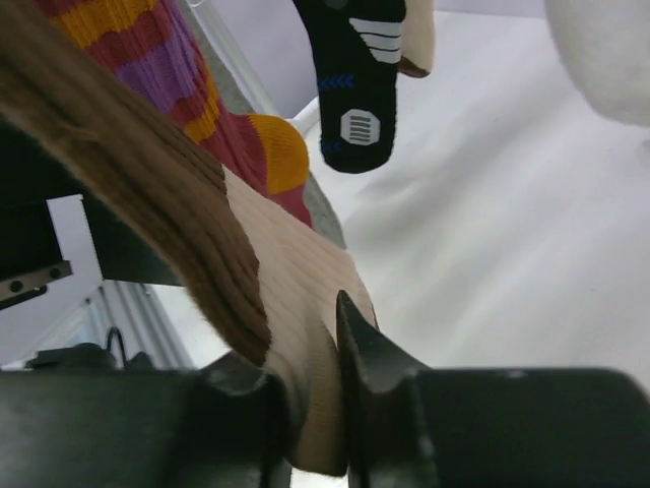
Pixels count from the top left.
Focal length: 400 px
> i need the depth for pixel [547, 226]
~40.2 centimetres
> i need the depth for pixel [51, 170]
~20.5 centimetres
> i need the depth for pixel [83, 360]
~39.2 centimetres
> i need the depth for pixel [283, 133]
~21.2 centimetres
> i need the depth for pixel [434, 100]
~59.0 centimetres
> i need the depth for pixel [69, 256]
~64.3 centimetres
